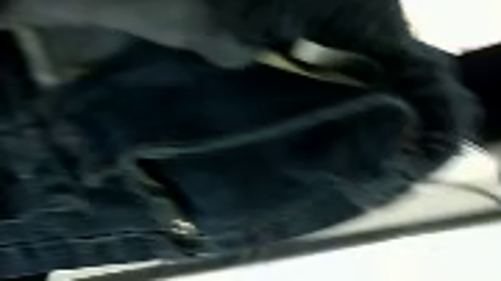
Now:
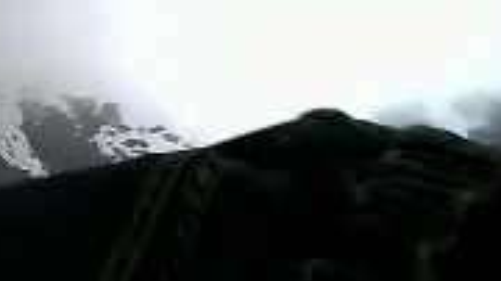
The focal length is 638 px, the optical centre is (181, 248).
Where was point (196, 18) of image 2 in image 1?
out of view
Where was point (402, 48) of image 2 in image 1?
out of view
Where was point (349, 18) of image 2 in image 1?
out of view
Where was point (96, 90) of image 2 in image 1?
out of view
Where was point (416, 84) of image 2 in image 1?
out of view
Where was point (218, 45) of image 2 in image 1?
out of view
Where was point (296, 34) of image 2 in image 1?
out of view
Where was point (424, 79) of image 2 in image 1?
out of view
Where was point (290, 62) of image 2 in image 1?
out of view
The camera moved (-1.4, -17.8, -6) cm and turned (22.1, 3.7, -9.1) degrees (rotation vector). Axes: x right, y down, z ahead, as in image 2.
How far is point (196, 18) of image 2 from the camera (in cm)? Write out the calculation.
Same point in image 1: out of view, so can't triangulate
Depth ~ 33.8 cm
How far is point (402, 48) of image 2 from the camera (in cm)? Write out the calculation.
Same point in image 1: out of view, so can't triangulate
Depth ~ 30.0 cm
